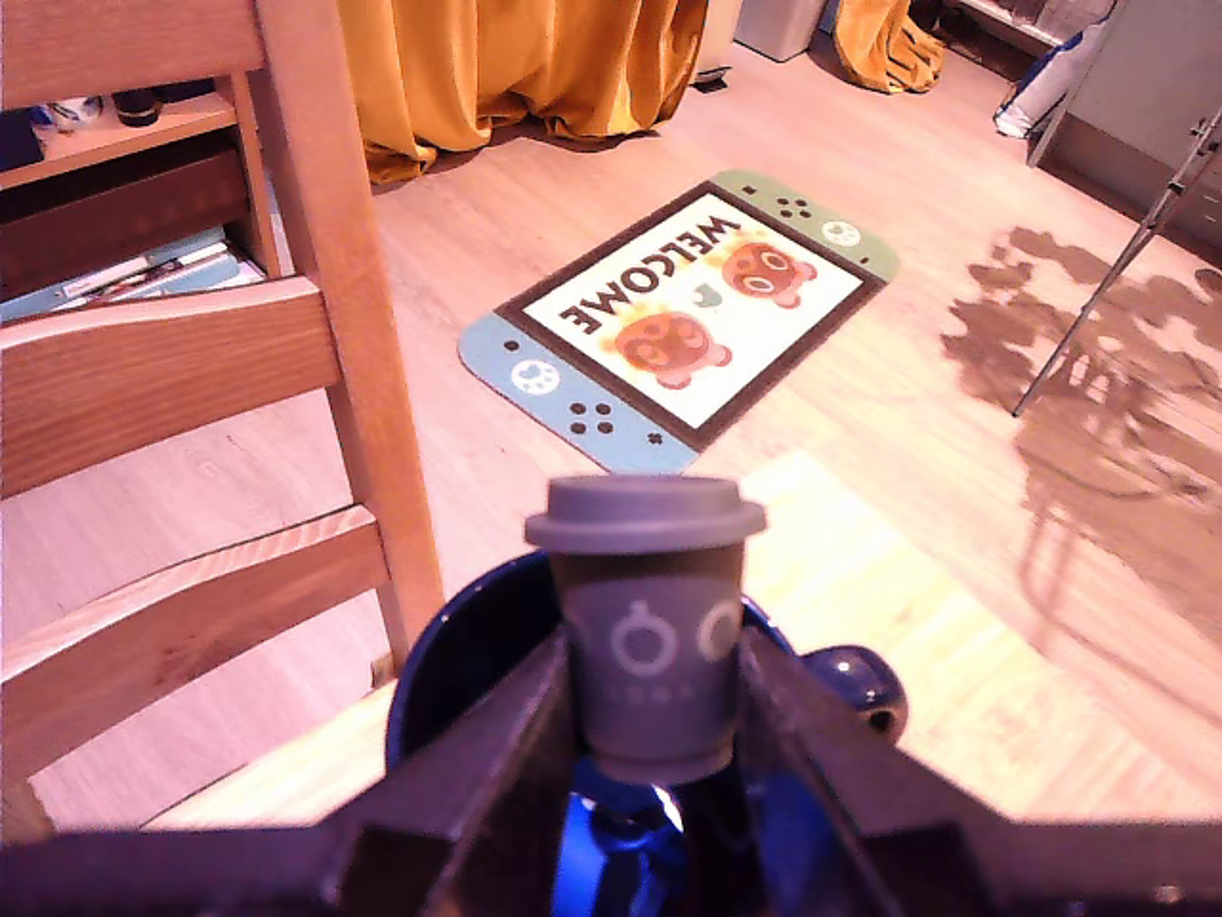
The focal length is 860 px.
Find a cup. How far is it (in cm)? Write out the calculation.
Pixel: (642, 549)
Opposite edges: (645, 476), (645, 782)
Apparent size = 782 - 476 = 306 px
True size: about 4.1 cm
Depth = focal length * true size / apparent size = 860 * 4.1 / 306 = 11.5 cm
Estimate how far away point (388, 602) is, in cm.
48.3
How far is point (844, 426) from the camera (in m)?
1.33
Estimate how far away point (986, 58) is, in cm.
222.6
